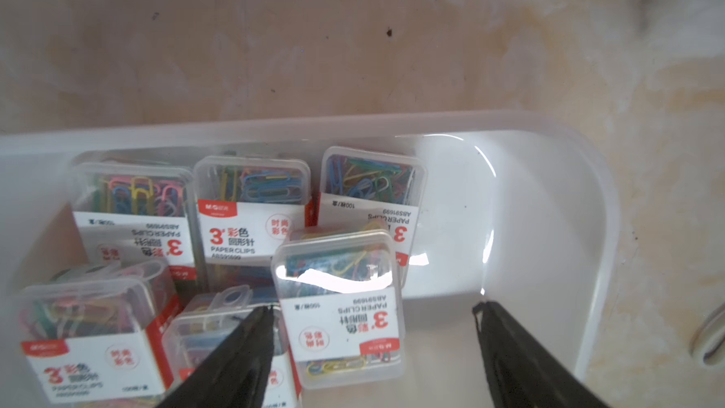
If you counted objects on each side of the photo's vertical midline, which side's count, left or right, would include the paper clips?
A: right
B: left
=> B: left
To centre the paper clips by trimming the frame, which side should I trim, right or left?
A: right
B: left
=> A: right
